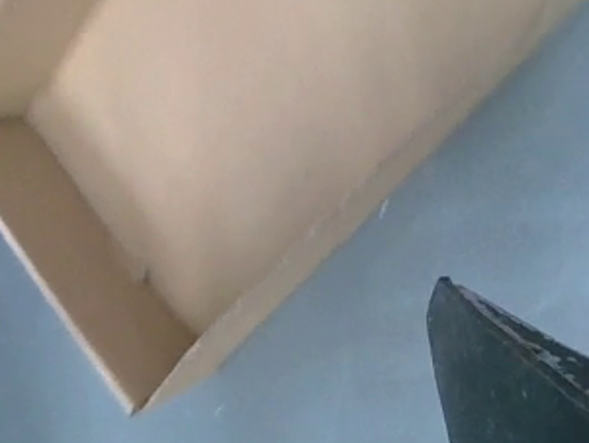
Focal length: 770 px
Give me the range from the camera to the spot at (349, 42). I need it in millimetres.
325 millimetres
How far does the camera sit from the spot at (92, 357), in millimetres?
341 millimetres
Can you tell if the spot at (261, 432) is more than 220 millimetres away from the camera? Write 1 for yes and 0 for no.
1
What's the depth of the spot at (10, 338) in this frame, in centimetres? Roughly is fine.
47 centimetres
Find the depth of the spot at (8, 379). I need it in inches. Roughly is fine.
19 inches
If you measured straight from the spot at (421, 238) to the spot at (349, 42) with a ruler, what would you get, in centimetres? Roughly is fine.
9 centimetres
